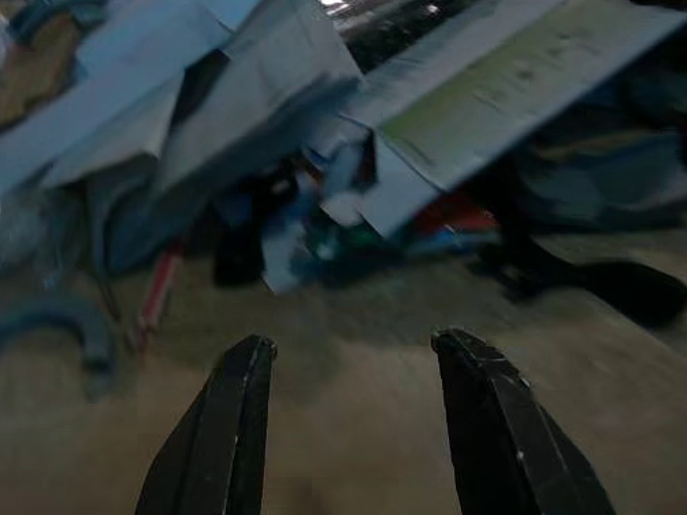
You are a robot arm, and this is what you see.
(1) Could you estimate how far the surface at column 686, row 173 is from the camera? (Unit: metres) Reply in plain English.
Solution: Looking through the camera, the surface at column 686, row 173 is about 0.24 metres away.
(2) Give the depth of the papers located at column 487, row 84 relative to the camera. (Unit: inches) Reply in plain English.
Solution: The papers located at column 487, row 84 is at a depth of 9 inches.
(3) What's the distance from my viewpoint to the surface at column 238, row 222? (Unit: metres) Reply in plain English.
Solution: The camera is separated from the surface at column 238, row 222 by 0.24 metres.
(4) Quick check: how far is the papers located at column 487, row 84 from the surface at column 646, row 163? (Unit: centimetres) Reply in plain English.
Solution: A string stretched from the papers located at column 487, row 84 to the surface at column 646, row 163 would measure 9 centimetres.
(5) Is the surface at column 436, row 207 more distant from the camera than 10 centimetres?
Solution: yes
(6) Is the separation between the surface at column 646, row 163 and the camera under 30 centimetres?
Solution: yes
